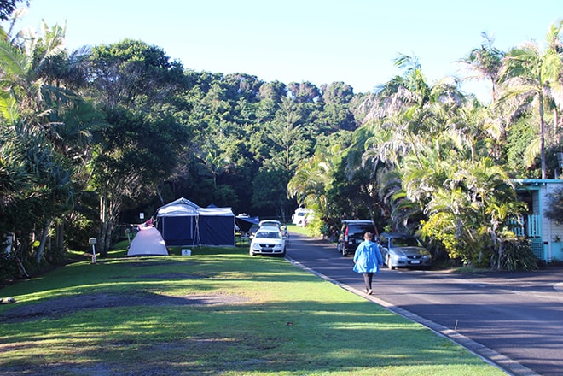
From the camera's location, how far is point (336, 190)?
129 ft

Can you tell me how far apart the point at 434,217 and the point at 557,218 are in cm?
518

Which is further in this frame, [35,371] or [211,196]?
[211,196]

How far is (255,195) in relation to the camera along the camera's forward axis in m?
73.8

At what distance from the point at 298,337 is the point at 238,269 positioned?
42.3 ft

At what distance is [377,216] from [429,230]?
60.4 ft

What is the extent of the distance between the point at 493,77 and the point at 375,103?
940 cm

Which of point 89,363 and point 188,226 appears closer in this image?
point 89,363

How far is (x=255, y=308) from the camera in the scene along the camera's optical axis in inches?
449

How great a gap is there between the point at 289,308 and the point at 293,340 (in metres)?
3.26

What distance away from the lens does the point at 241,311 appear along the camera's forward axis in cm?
1102

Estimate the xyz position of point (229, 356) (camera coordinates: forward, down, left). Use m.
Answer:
(7.27, 2.23, 0.69)

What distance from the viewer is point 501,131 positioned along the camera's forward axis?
27609mm

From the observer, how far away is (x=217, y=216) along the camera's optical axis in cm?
3375

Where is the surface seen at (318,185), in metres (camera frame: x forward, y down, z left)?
(47.50, -0.18, -3.20)

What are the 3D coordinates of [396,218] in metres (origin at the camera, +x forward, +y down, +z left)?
(27.84, 1.53, -5.80)

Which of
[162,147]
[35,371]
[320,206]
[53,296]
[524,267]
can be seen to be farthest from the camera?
[320,206]

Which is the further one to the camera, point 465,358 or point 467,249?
point 467,249

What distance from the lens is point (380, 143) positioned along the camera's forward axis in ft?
109

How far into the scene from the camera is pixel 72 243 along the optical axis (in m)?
36.1

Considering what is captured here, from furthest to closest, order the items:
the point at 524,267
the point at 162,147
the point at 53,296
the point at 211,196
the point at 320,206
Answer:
the point at 211,196, the point at 320,206, the point at 162,147, the point at 524,267, the point at 53,296

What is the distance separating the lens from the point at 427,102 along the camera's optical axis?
2920 centimetres

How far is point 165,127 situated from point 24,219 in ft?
43.1
